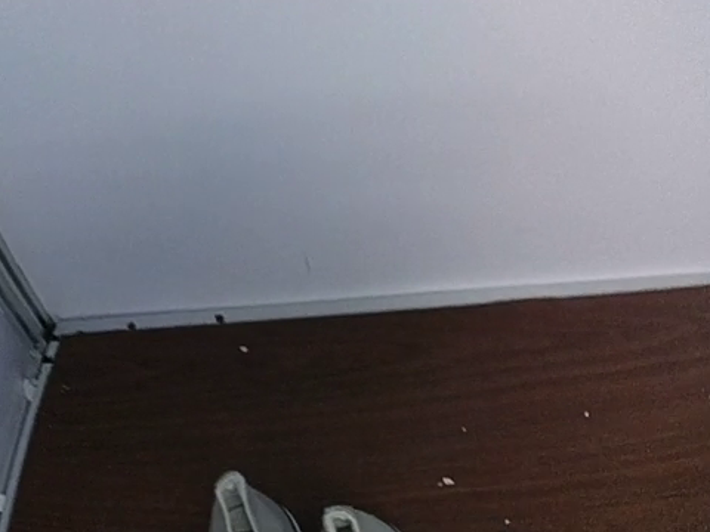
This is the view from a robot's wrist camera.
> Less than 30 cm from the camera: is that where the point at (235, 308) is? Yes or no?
no
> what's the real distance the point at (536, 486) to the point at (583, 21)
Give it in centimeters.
35.8
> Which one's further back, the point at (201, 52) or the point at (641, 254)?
point at (641, 254)
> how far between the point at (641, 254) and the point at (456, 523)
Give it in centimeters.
35.8
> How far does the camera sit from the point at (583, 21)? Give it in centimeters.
32.6
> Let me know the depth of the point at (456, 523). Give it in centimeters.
32.0
